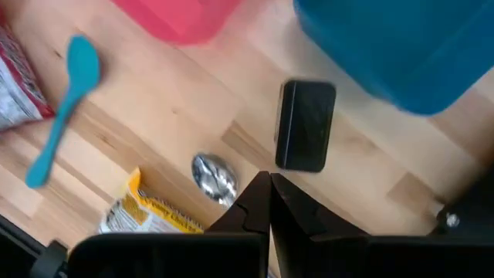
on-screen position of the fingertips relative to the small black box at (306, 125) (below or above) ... Below.
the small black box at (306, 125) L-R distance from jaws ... Right: 3 cm.
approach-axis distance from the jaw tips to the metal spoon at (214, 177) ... 12 cm.
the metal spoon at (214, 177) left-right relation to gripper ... Left.
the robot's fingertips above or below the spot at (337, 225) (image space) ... Above.
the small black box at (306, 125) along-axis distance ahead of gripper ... 5 cm.
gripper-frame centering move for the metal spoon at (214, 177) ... Left: 4 cm / down: 6 cm.
